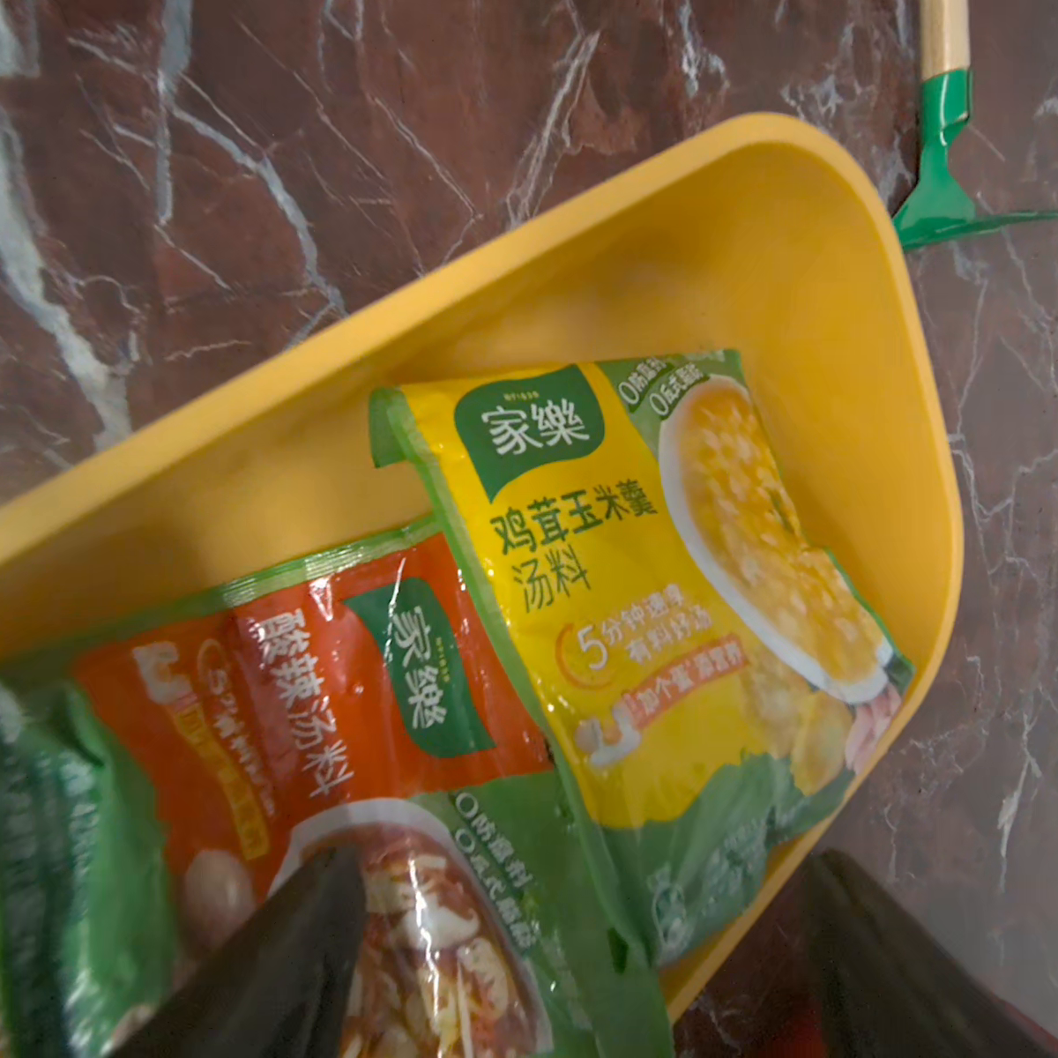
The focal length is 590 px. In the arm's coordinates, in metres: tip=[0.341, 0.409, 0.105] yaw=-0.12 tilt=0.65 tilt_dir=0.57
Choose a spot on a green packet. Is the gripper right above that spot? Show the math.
Green packet: pixel (711, 674)
Going straight down, the gripper lands at: (465, 743)
Error right in the image ≈ 0.044 m
Error up in the image ≈ 0.019 m
Image right, in the arm's axes = (cos(yaw), sin(yaw)) = (cos(-0.12), sin(-0.12)) = (0.993, -0.120)
Image up, in the arm's axes = (-sin(yaw), cos(yaw)) = (0.120, 0.993)
Move = error right × image right + error up × image up = 0.044 × (0.993, -0.120) + 0.019 × (0.120, 0.993) = (0.046, 0.014) m
Target = tip + move = (0.341, 0.409) + (0.046, 0.014) = (0.387, 0.423) m
Distance to move = √(0.046² + 0.014²) = 0.048 m
Lined up (within 0.02 m)? 0.048 ≥ 0.02, so no
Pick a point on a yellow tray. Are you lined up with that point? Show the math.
Yellow tray: pixel (733, 244)
Going straight down, the gripper lands at: (465, 743)
Error right in the image ≈ 0.081 m
Error up in the image ≈ 0.124 m
Image right, in the arm's axes = (cos(yaw), sin(yaw)) = (cos(-0.12), sin(-0.12)) = (0.993, -0.120)
Image up, in the arm's axes = (-sin(yaw), cos(yaw)) = (0.120, 0.993)
Move = error right × image right + error up × image up = 0.081 × (0.993, -0.120) + 0.124 × (0.120, 0.993) = (0.095, 0.113) m
Target = tip + move = (0.341, 0.409) + (0.095, 0.113) = (0.436, 0.522) m
Distance to move = √(0.095² + 0.113²) = 0.148 m
Lined up (within 0.02 m)? 0.148 ≥ 0.02, so no
